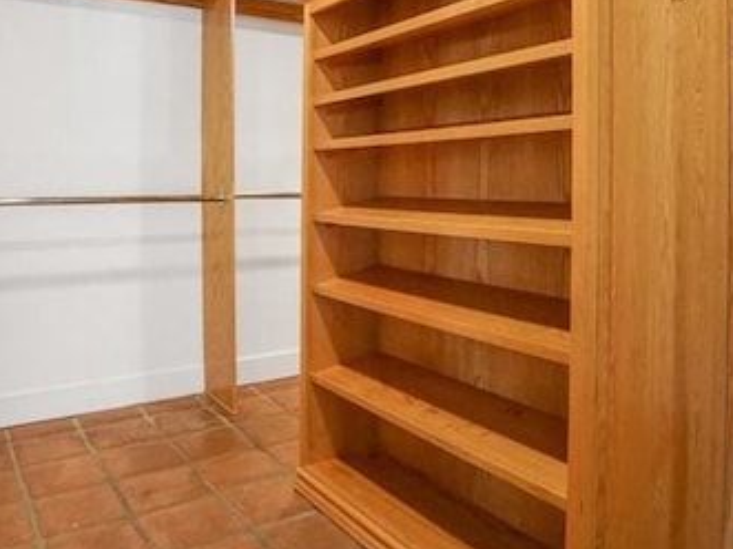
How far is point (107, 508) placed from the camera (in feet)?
7.56

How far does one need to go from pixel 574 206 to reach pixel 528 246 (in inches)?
21.0

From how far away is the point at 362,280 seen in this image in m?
2.27

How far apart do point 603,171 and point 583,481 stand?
647 mm

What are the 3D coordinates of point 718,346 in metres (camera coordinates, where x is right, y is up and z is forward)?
(0.89, -0.17, 1.64)

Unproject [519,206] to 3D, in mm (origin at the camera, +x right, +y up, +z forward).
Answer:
(431, 196, 1794)

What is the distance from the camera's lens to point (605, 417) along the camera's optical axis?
1.39 m

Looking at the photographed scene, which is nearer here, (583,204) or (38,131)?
(583,204)

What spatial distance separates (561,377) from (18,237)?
2426 millimetres

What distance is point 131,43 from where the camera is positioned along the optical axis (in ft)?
10.1

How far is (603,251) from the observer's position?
133 cm

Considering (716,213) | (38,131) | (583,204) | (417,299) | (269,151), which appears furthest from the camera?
(269,151)

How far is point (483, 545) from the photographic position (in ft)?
6.25

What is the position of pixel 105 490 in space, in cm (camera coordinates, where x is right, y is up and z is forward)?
(-95, -77, 243)

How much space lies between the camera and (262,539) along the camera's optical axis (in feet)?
6.93

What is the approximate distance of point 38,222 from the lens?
116 inches

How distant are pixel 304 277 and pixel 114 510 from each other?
1.02m

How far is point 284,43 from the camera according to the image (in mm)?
3531

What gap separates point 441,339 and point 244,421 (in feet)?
4.29

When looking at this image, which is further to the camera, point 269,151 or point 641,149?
point 269,151

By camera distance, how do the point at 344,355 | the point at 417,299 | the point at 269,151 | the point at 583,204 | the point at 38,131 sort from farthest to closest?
the point at 269,151
the point at 38,131
the point at 344,355
the point at 417,299
the point at 583,204

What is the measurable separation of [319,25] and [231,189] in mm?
1025
